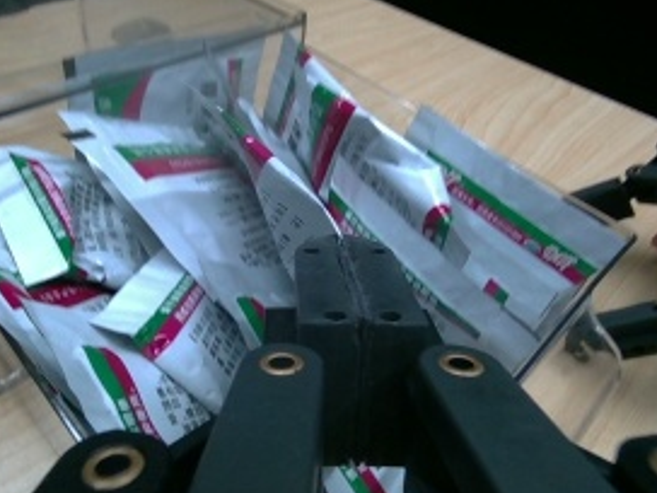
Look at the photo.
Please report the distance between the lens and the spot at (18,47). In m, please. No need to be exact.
0.30
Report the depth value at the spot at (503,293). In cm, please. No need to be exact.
15
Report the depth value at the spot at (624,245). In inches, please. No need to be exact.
6
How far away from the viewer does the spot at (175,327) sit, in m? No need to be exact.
0.11
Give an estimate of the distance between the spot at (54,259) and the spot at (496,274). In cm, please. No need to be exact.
12
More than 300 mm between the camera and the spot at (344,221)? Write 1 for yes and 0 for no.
0
